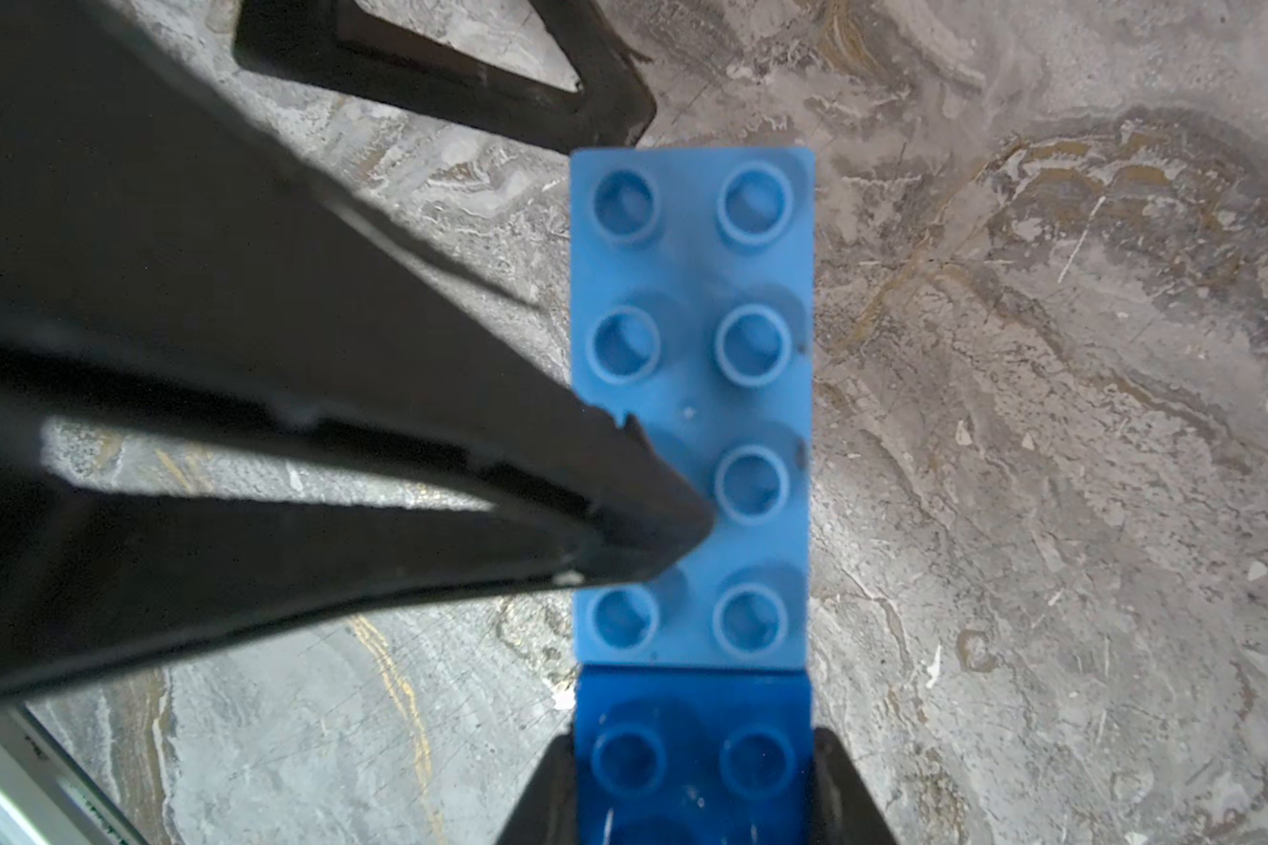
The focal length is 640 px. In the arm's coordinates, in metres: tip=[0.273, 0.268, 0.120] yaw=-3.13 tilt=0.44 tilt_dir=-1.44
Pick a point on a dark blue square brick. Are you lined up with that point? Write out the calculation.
Dark blue square brick: at (688, 818)
Where the gripper would land: (701, 772)
Gap right in the image ≈ -0.001 m
Gap up in the image ≈ 0.001 m
Image right, in the arm's axes = (cos(yaw), sin(yaw)) = (cos(-3.13), sin(-3.13)) = (-1.000, -0.012)
Image up, in the arm's axes = (-sin(yaw), cos(yaw)) = (0.012, -1.000)
Move = gap right · image right + gap up · image up = -0.001 · (-1.000, -0.012) + 0.001 · (0.012, -1.000) = (0.001, -0.001) m
Goal = tip + move = (0.273, 0.268) + (0.001, -0.001) = (0.274, 0.267) m
Length of the move = √(0.001² + (-0.001)²) = 0.001 m
Lined up (within 0.02 m)? 0.001 < 0.02, so yes
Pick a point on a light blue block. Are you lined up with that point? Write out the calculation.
Light blue block: at (759, 285)
Where the gripper would land: (701, 772)
Gap right in the image ≈ 0.008 m
Gap up in the image ≈ 0.066 m
Image right, in the arm's axes = (cos(yaw), sin(yaw)) = (cos(-3.13), sin(-3.13)) = (-1.000, -0.012)
Image up, in the arm's axes = (-sin(yaw), cos(yaw)) = (0.012, -1.000)
Move = gap right · image right + gap up · image up = 0.008 · (-1.000, -0.012) + 0.066 · (0.012, -1.000) = (-0.007, -0.066) m
Goal = tip + move = (0.273, 0.268) + (-0.007, -0.066) = (0.266, 0.202) m
Length of the move = √((-0.007)² + (-0.066)²) = 0.066 m
Lined up (within 0.02 m)? 0.066 ≥ 0.02, so no
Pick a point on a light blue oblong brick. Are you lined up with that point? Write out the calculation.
Light blue oblong brick: at (754, 209)
Where the gripper would land: (701, 772)
Gap right in the image ≈ 0.007 m
Gap up in the image ≈ 0.076 m
Image right, in the arm's axes = (cos(yaw), sin(yaw)) = (cos(-3.13), sin(-3.13)) = (-1.000, -0.012)
Image up, in the arm's axes = (-sin(yaw), cos(yaw)) = (0.012, -1.000)
Move = gap right · image right + gap up · image up = 0.007 · (-1.000, -0.012) + 0.076 · (0.012, -1.000) = (-0.006, -0.076) m
Goal = tip + move = (0.273, 0.268) + (-0.006, -0.076) = (0.267, 0.192) m
Length of the move = √((-0.006)² + (-0.076)²) = 0.076 m
Lined up (within 0.02 m)? 0.076 ≥ 0.02, so no
